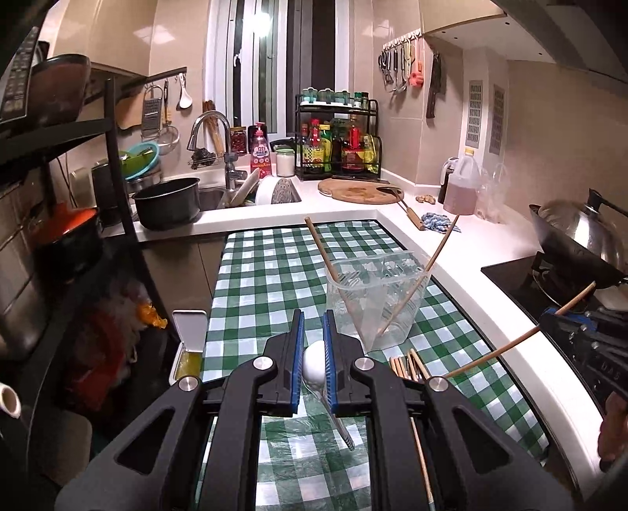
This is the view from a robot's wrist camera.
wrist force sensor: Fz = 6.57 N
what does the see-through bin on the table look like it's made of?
clear plastic
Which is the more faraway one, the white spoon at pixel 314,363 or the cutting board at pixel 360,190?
cutting board
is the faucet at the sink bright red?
no, it's silver/grey
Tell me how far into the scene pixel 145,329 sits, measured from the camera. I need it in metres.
0.73
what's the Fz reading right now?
The wrist force sensor reads Fz at 6.57 N.
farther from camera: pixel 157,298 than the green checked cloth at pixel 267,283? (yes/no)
yes
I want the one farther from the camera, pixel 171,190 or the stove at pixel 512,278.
pixel 171,190
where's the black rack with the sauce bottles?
It's on the counter in the corner, next to the window.
